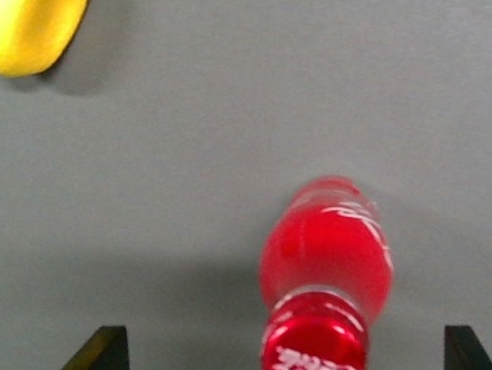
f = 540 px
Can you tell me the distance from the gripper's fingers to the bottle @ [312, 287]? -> 3.6 cm
